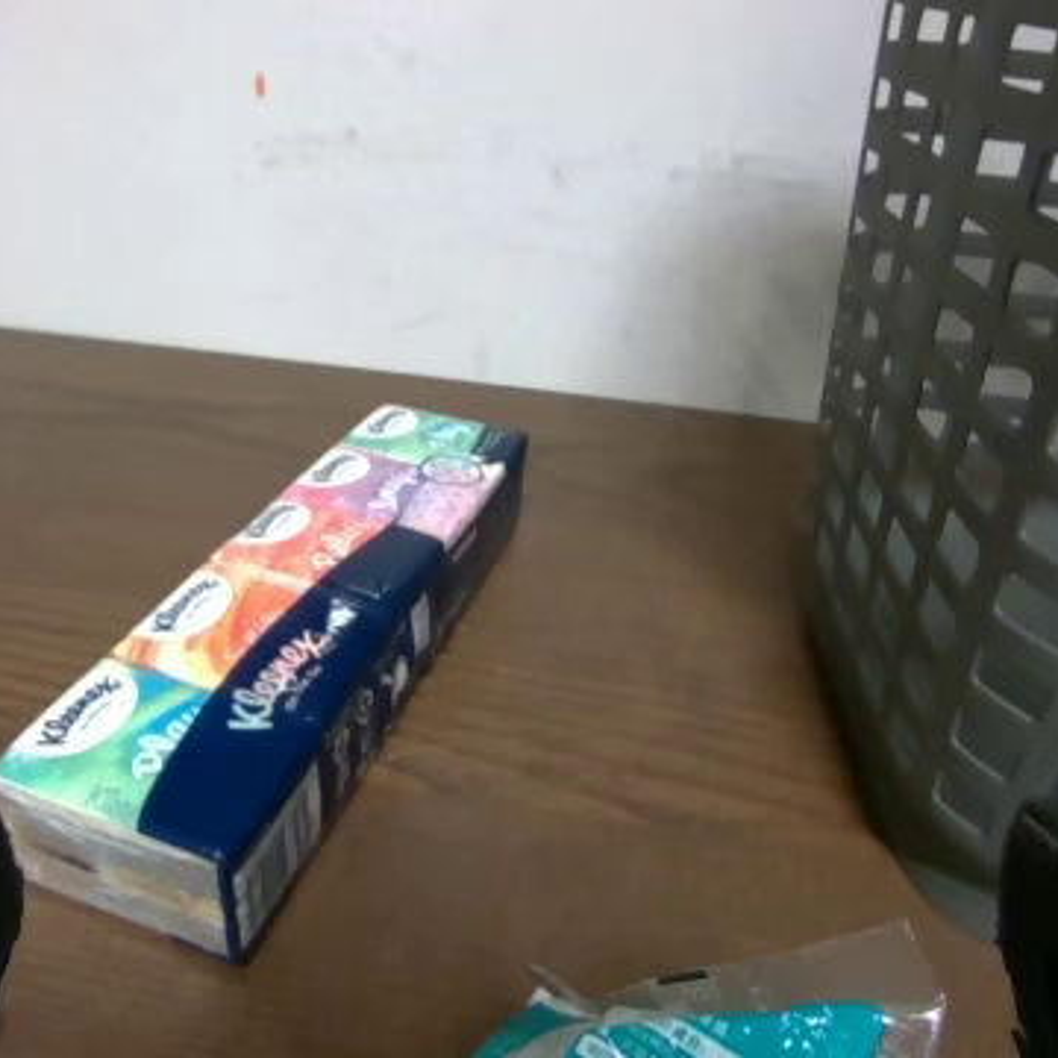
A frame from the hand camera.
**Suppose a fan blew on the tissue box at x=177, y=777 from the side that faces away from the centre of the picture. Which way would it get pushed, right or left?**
right

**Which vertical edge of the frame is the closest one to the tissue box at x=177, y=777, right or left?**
left

